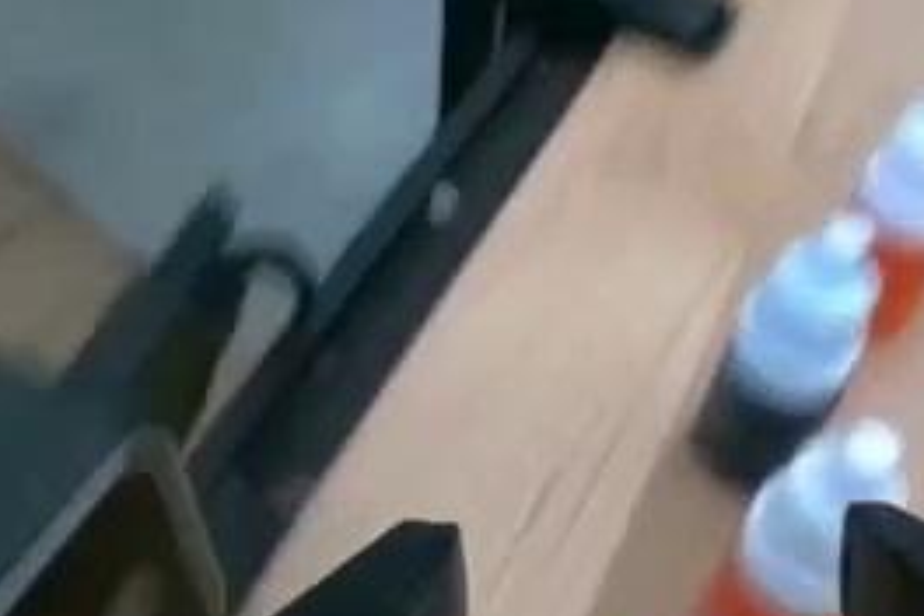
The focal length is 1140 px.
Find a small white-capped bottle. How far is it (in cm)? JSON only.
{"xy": [803, 313], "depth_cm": 15.2}
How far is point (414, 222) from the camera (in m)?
0.21
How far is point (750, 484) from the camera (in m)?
0.18
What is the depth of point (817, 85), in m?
0.25
